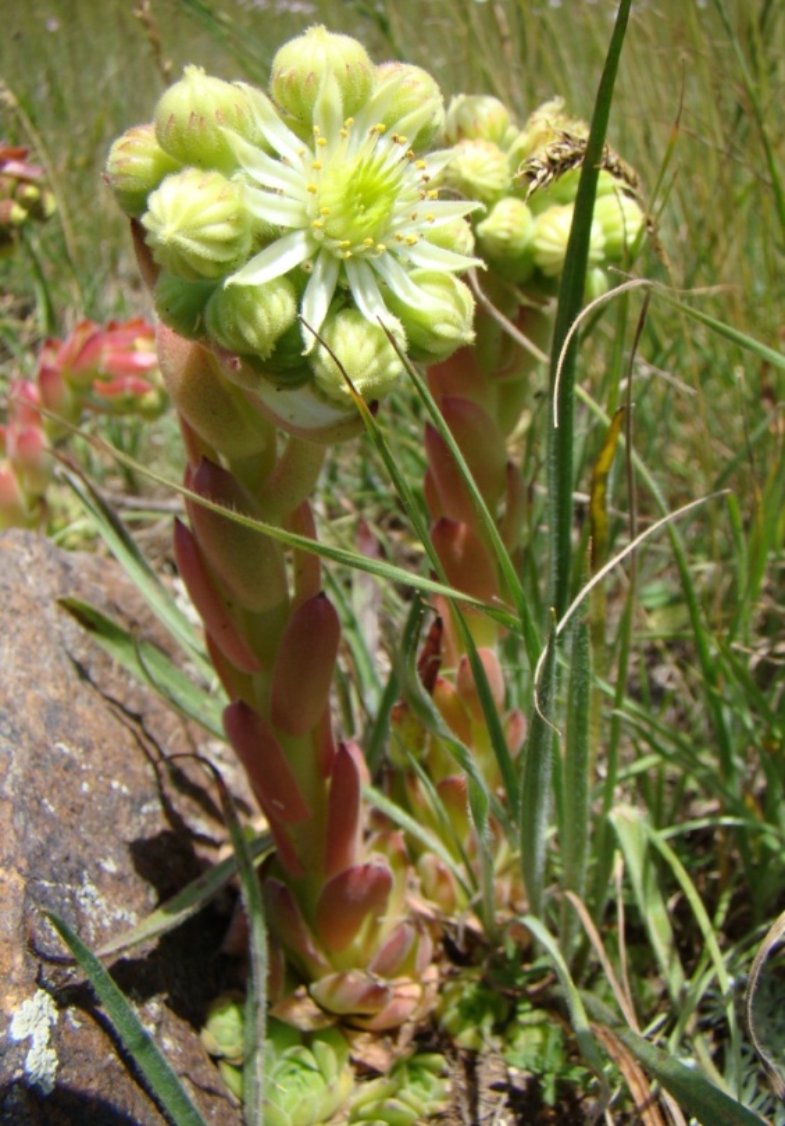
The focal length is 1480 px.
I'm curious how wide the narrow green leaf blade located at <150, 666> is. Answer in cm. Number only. 0.4
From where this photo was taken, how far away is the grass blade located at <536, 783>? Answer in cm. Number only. 15.6
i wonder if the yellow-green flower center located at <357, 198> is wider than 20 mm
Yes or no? no
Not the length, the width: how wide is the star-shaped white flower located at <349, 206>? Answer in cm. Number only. 2.4
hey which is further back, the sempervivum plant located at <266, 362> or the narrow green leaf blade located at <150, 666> narrow green leaf blade
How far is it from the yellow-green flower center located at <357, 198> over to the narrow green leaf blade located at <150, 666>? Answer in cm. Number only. 7.1
